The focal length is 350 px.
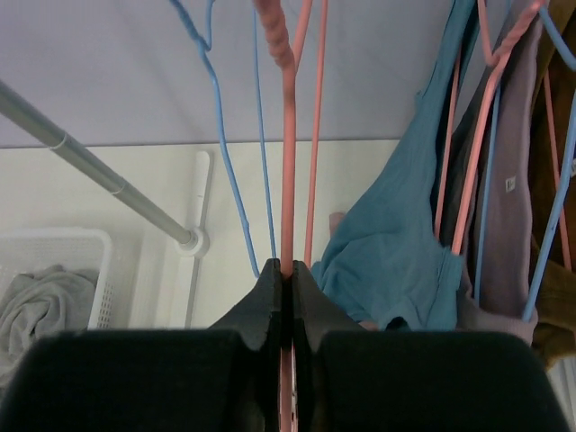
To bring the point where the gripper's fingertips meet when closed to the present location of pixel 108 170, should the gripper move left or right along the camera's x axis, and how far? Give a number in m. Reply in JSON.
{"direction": "left", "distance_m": 0.195}

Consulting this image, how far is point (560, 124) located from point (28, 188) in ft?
2.987

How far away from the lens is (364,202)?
23.23 inches

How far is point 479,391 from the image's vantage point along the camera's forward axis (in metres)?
0.030

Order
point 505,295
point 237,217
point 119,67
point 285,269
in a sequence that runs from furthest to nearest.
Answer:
point 237,217 > point 119,67 > point 505,295 > point 285,269

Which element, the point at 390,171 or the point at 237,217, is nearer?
the point at 390,171

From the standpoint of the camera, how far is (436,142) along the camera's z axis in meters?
0.328

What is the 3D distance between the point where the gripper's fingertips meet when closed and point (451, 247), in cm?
11.1

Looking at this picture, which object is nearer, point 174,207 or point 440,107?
point 440,107

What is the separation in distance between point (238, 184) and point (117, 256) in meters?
0.266

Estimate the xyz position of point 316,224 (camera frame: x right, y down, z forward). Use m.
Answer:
(0.044, 0.008, 0.625)

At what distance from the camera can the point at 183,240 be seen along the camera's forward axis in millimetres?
591

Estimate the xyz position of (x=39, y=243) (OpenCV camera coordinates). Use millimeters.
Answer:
(-433, 40, 597)

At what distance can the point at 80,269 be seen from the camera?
0.639 m

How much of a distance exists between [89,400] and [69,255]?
71.0cm

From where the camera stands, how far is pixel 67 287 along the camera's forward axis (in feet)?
1.894

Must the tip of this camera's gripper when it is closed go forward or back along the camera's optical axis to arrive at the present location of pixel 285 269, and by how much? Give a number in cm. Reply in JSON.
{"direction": "back", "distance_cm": 2.4}

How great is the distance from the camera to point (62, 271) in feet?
2.110

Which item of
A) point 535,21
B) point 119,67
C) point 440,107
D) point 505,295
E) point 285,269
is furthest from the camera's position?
point 119,67

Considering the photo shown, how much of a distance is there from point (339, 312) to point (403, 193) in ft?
1.347

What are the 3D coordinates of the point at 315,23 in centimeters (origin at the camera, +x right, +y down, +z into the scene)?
(2.9, -24.3, 43.3)

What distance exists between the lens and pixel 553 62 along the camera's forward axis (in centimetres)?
29.3

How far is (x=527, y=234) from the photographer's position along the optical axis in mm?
228

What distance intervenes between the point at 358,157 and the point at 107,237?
454mm

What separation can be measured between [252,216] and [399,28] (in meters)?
0.377

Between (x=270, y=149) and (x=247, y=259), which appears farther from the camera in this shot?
(x=270, y=149)

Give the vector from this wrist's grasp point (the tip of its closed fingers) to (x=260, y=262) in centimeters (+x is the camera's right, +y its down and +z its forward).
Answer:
(-5.2, 5.5, 46.7)
